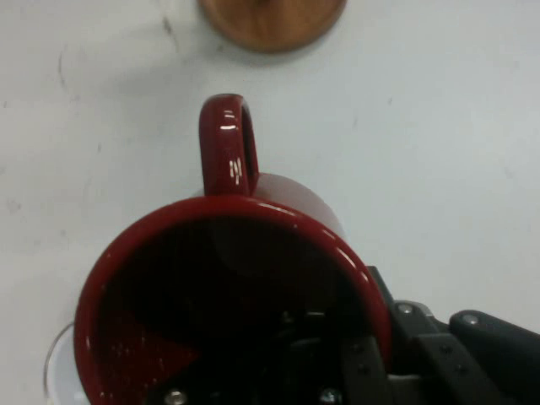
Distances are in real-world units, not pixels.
<question>Length of the straight line joining the spot at pixel (488,230) and the spot at pixel (24,88)? Reply in plain English.</question>
<answer>0.445 m or so.</answer>
<question>Now find how far the spot at pixel (229,56) is from the spot at pixel (456,30). Reply in plain English.</question>
<answer>They're about 0.206 m apart.</answer>
<question>what depth is the spot at pixel (24,88) at
Reply in plain English.</question>
<answer>0.505 m, roughly.</answer>
